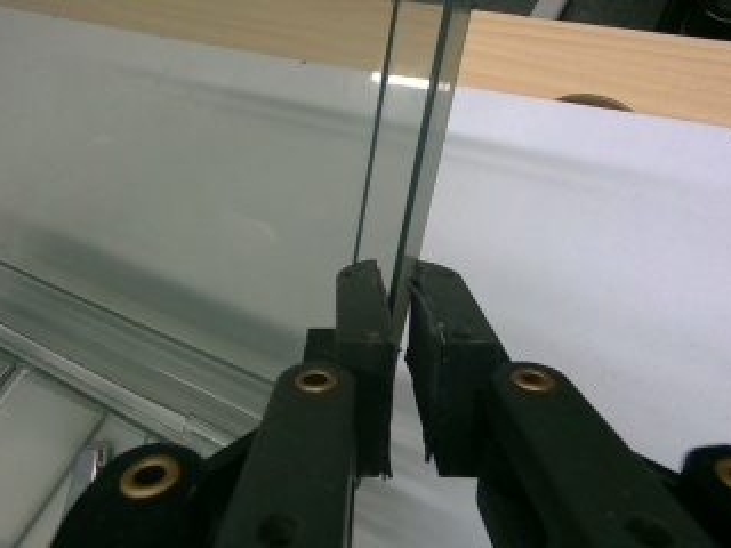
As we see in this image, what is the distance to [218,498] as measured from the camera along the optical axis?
62 millimetres

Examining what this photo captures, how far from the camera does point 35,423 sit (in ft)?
0.57

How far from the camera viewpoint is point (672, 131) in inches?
8.13

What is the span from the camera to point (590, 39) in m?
0.28

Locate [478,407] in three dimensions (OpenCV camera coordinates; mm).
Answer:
(17, 21, 77)

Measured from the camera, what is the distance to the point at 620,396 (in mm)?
155

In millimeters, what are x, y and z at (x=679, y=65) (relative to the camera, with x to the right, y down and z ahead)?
(163, -109, 261)

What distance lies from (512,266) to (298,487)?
0.15 m

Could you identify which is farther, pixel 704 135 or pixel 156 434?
pixel 704 135

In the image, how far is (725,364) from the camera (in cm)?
15.7

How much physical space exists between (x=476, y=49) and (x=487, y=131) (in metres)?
0.10

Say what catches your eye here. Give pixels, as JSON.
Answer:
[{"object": "raised lid", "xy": [151, 192]}]

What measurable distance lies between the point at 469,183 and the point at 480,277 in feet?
0.15

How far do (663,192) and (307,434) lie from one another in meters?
0.19

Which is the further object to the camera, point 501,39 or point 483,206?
point 501,39

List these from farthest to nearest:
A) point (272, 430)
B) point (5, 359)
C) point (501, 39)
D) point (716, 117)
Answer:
point (501, 39), point (716, 117), point (5, 359), point (272, 430)

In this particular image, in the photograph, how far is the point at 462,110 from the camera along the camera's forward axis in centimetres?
23.0

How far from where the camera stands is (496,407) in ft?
0.23
